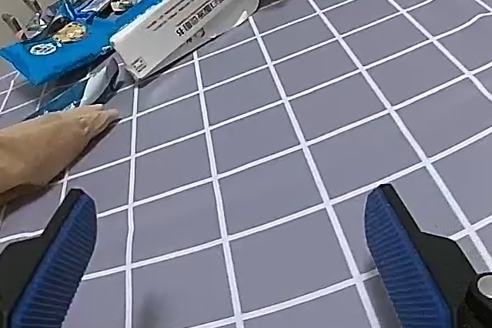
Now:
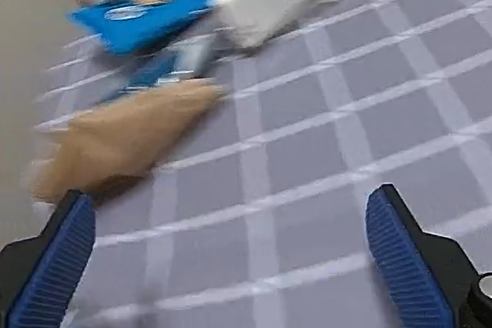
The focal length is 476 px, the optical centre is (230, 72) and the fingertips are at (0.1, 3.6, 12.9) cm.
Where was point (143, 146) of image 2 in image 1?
[46, 160]
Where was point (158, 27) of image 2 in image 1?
[70, 61]
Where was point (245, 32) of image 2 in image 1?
[138, 65]
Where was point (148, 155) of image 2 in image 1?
[52, 168]
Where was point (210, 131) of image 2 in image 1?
[107, 148]
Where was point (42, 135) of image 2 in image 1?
out of view
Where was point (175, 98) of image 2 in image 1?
[76, 120]
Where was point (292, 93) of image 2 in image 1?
[173, 115]
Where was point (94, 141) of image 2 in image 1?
[5, 154]
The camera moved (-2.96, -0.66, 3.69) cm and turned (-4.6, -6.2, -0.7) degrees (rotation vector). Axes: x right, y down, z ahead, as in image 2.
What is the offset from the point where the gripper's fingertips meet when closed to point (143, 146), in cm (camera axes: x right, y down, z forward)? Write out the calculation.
Match in image 1: (46, 160)
Lens distortion: too large to triangulate
Estimated depth ~ 19.2 cm
Right of the camera = (x - centre x) * depth / focal length = (143 - 230) * 19.2 / 476 = -3.5 cm
Down from the camera = (y - centre y) * depth / focal length = (146 - 72) * 19.2 / 476 = 3.0 cm
Offset = (right, down, depth) - fingertips = (-3.5, 3.0, 19.2) - (0.1, 3.6, 12.9) = (-3.6, -0.6, 6.3) cm
Between the fingers? no
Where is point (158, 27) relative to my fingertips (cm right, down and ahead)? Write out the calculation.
Match in image 1: (70, 61)
Lens distortion: too large to triangulate
Estimated depth ~ 27.5 cm
Right of the camera = (x - centre x) * depth / focal length = (158 - 230) * 27.5 / 476 = -4.2 cm
Down from the camera = (y - centre y) * depth / focal length = (27 - 72) * 27.5 / 476 = -2.6 cm
Offset = (right, down, depth) - fingertips = (-4.2, -2.6, 27.5) - (0.1, 3.6, 12.9) = (-4.3, -6.2, 14.6) cm
Between the fingers? no
